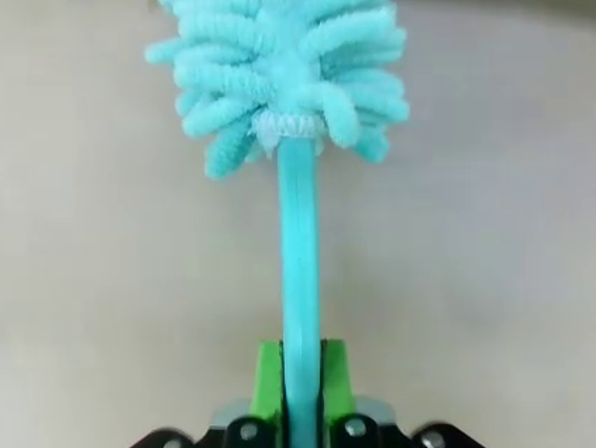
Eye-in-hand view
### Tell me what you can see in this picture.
A gripper with green fingers is holding a turquoise duster with a shaggy head over a plain greyish-beige surface.

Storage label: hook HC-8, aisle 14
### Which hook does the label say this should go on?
Hook HC-8

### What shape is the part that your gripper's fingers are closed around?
It is a long, straight, narrow stick.

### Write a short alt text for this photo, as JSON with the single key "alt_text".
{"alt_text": "A fluffy turquoise duster held upright by a gripper with green fingers against a plain pale surface"}

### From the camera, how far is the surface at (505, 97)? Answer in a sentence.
The surface at (505, 97) is at a depth of 0.236 metres.

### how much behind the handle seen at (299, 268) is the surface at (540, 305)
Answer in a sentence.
Measured from the camera, the surface at (540, 305) sits behind the handle seen at (299, 268) by 0.118 metres.

